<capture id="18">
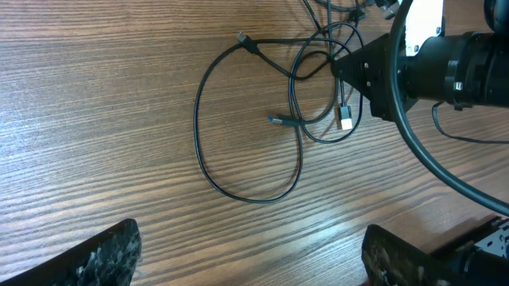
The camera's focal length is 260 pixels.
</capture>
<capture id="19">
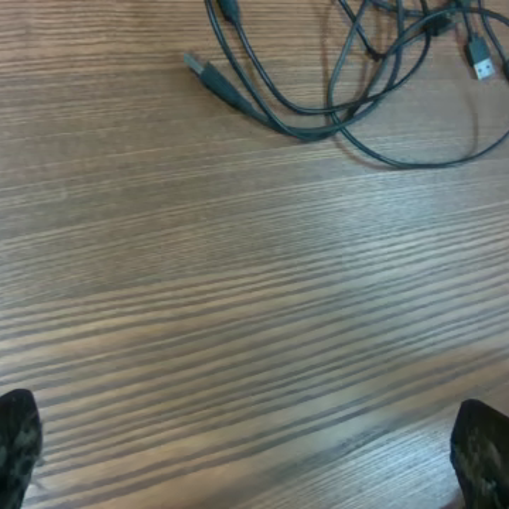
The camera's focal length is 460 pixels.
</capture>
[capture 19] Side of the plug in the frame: right.
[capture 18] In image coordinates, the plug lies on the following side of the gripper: right.
